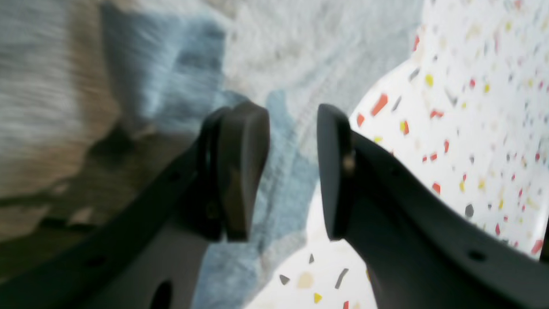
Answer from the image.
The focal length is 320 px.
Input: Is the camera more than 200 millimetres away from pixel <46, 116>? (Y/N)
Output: N
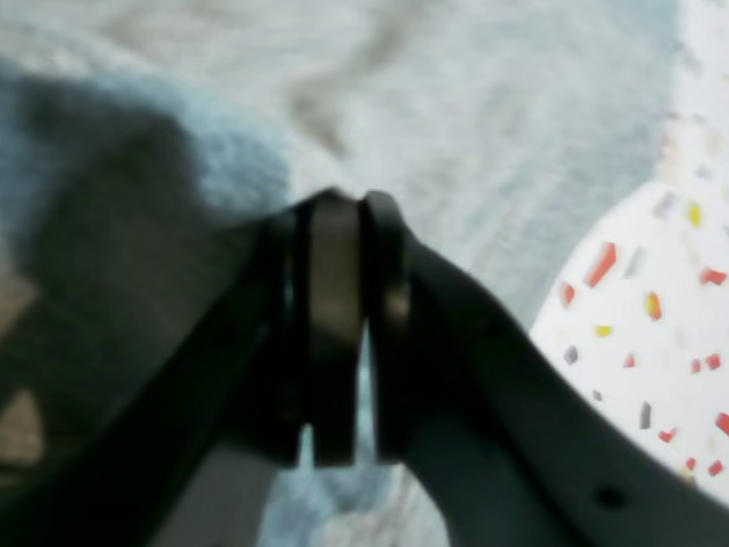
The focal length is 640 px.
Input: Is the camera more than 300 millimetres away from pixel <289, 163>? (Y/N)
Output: N
